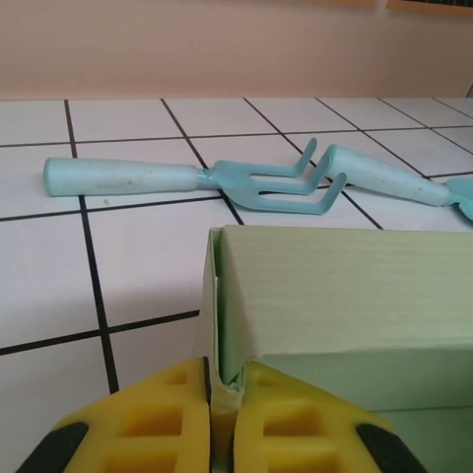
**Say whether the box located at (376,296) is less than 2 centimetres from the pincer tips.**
Nope

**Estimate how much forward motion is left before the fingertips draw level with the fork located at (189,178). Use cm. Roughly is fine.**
About 20 centimetres

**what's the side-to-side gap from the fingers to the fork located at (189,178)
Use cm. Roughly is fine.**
Left: 2 centimetres

